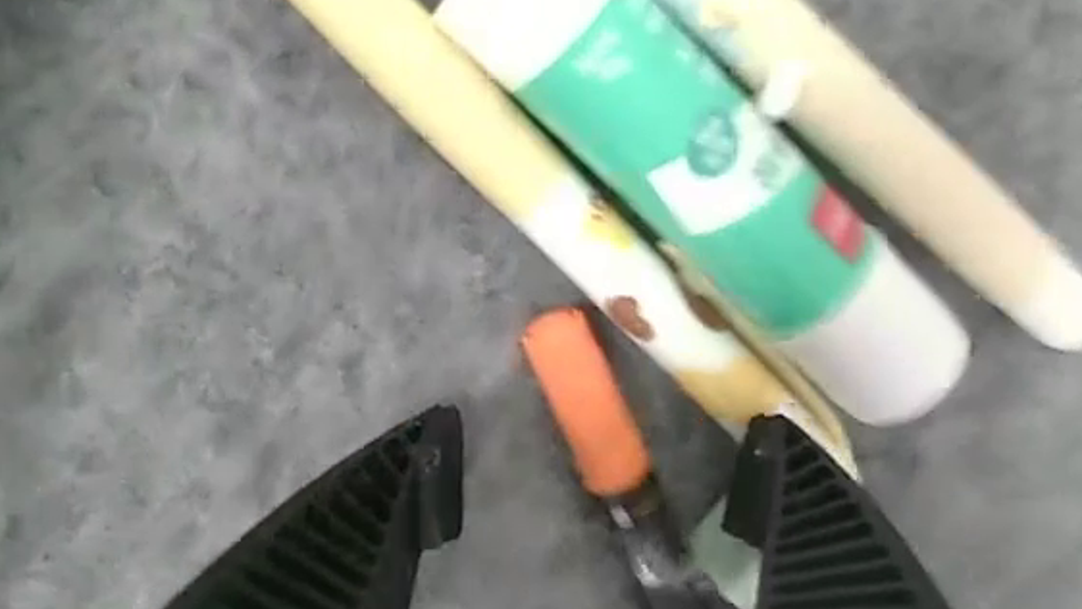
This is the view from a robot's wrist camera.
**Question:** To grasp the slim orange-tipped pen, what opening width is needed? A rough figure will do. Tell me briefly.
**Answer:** 0.01 m wide.

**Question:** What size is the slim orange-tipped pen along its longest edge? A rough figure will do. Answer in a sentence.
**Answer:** It measures roughly 0.03 m.

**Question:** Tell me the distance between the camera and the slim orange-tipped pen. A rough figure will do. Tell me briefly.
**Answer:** 0.12 m from the camera.

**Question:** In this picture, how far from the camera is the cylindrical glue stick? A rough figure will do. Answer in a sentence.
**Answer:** It's roughly 0.11 m from the lens.

